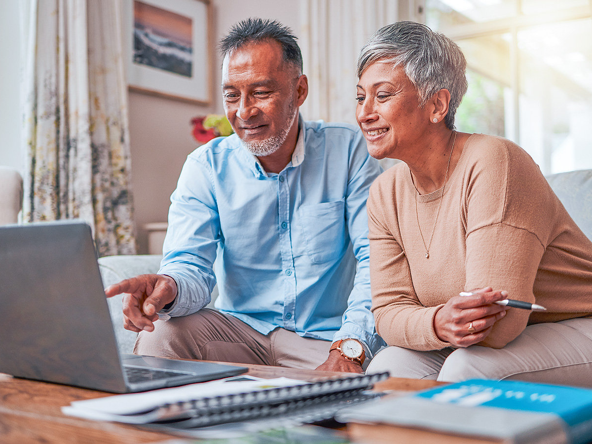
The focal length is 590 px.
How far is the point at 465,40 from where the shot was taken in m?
3.59

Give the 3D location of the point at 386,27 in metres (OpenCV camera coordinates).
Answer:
(0.20, -0.43, 1.30)

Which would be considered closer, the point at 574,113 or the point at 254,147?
the point at 254,147

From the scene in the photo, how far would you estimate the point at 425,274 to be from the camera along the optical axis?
1.19m

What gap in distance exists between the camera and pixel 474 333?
0.98 m

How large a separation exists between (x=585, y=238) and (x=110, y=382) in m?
0.95

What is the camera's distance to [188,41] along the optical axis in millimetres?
3610

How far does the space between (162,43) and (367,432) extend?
331 cm

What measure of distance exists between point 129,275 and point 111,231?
1.26m

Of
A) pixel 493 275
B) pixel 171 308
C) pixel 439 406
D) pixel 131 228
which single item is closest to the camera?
pixel 439 406

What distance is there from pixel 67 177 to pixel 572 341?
2.35 metres

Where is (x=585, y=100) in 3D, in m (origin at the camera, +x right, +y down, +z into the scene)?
(1.62, -0.68, 3.28)

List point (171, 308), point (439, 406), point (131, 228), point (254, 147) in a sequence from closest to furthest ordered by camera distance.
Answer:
1. point (439, 406)
2. point (171, 308)
3. point (254, 147)
4. point (131, 228)

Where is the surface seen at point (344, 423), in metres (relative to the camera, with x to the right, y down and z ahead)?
(0.05, 0.20, 0.59)

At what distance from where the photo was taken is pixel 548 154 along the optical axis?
3.40 m

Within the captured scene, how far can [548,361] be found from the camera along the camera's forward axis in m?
1.00

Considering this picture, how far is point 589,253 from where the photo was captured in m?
1.16

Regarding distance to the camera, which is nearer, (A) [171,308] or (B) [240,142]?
(A) [171,308]

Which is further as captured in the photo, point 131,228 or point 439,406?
point 131,228

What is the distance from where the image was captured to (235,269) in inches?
63.2

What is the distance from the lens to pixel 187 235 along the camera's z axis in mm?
1530

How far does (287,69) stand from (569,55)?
235 centimetres

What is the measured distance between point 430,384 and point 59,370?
0.49 metres
